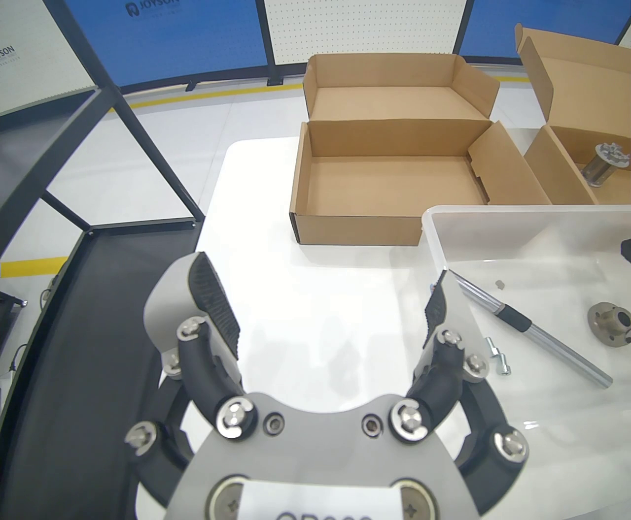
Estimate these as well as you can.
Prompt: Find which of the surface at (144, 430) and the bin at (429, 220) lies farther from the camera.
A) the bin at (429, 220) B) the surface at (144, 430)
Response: A

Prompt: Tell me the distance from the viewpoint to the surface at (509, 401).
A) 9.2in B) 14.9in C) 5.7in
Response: A

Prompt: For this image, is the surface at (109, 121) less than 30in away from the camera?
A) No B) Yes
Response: A

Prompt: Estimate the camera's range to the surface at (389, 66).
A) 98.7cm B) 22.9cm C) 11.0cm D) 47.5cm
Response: D

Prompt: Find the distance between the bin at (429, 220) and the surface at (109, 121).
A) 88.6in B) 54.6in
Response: A

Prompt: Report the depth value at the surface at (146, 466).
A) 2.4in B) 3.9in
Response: A

